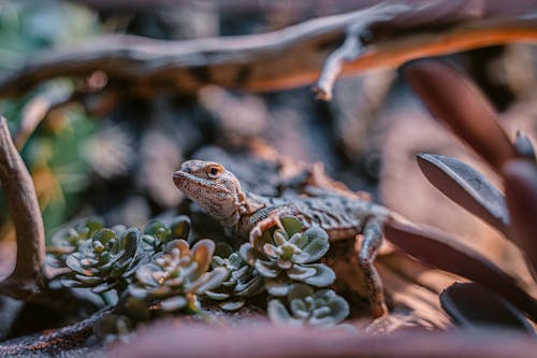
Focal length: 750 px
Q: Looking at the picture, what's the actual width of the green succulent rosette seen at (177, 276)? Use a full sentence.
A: Edge to edge, the green succulent rosette seen at (177, 276) spans 3.9 centimetres.
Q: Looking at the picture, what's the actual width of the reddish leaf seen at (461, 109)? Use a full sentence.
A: Edge to edge, the reddish leaf seen at (461, 109) spans 2.1 centimetres.
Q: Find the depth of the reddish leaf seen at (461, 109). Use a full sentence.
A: The range from the camera to the reddish leaf seen at (461, 109) is 34.3 centimetres.
